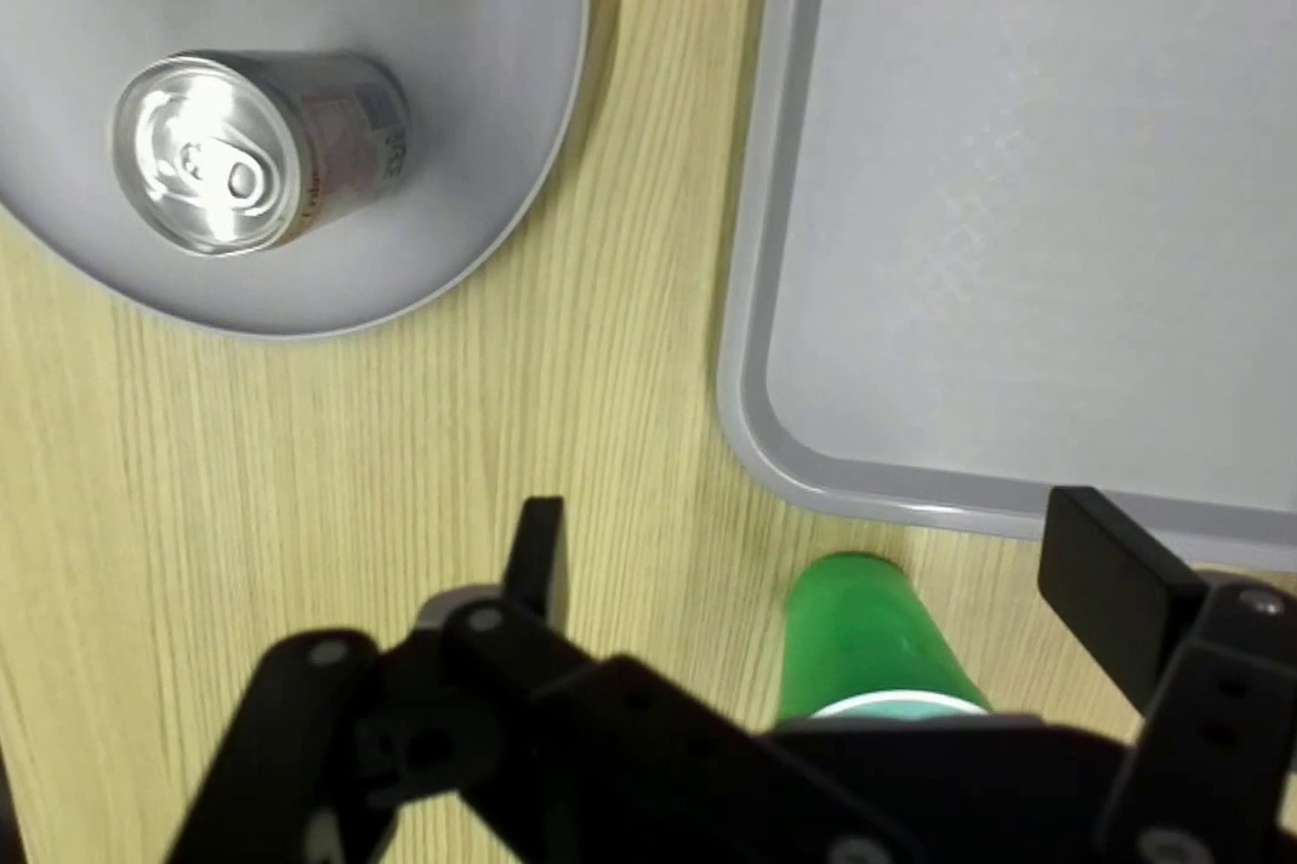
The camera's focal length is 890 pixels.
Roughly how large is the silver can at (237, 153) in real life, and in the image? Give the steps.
Actual span ≈ 9.9 cm
Edge pixels: (113, 153), (407, 153)
Apparent span = 407 − 113 = 294 px
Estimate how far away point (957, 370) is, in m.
0.356
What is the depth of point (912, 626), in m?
0.333
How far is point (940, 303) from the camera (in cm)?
34.7
